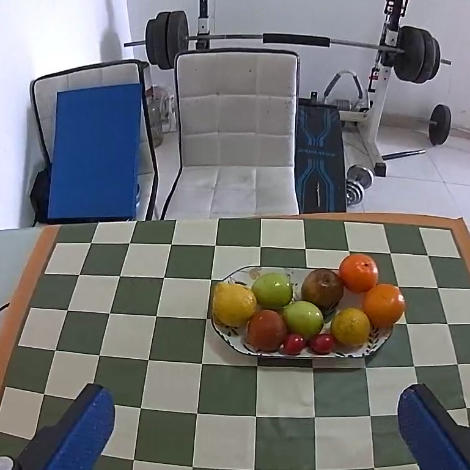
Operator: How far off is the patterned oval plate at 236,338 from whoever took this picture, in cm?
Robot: Depth: 53.4 cm.
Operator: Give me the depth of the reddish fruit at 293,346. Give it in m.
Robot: It's roughly 0.503 m from the lens.
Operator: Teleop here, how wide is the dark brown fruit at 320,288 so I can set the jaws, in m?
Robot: About 0.060 m, judging by the image.
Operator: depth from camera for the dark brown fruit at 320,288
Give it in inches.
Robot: I'd say 21.1 in.
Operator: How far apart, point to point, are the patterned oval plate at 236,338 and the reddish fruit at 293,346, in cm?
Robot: 8.5 cm or so.
